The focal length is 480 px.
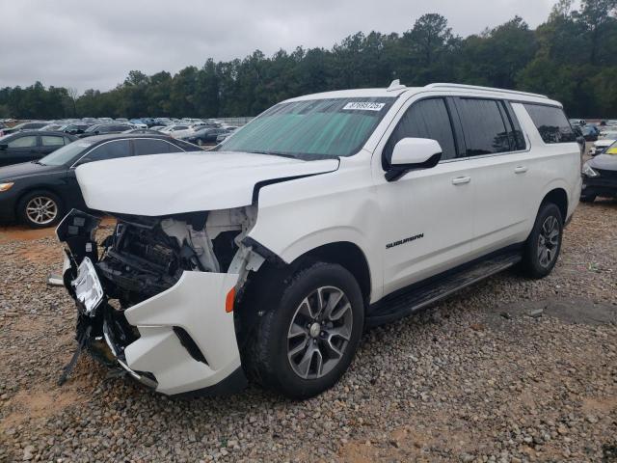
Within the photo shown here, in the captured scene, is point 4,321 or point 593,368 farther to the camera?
point 4,321

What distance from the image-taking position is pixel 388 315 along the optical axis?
10.6ft

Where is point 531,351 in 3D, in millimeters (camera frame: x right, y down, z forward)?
(1665, 895, 3574)

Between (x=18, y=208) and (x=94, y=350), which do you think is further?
(x=18, y=208)

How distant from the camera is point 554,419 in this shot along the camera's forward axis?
2779mm

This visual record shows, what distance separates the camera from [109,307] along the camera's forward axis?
8.97ft

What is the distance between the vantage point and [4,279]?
5.24 metres

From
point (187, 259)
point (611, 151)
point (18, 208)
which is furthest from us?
point (611, 151)

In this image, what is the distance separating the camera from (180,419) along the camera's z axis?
2.78m

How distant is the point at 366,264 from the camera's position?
10.1 feet

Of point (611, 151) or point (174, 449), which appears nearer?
point (174, 449)

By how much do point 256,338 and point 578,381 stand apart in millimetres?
2185

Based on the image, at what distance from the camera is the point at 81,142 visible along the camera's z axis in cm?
848

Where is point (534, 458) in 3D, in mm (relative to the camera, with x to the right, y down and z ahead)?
(1165, 1170, 2469)

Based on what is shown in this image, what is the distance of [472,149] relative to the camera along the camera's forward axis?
3902 millimetres

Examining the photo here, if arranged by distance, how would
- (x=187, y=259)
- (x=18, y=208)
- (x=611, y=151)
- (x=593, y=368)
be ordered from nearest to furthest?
(x=187, y=259) → (x=593, y=368) → (x=18, y=208) → (x=611, y=151)

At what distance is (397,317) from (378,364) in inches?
15.1

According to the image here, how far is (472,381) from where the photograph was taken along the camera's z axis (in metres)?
3.17

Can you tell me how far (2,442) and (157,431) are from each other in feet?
2.67

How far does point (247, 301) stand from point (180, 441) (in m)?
0.83

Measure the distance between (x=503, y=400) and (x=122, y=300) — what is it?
2.43m

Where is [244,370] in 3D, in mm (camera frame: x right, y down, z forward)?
(-368, 800, 2750)

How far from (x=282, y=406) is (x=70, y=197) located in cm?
641
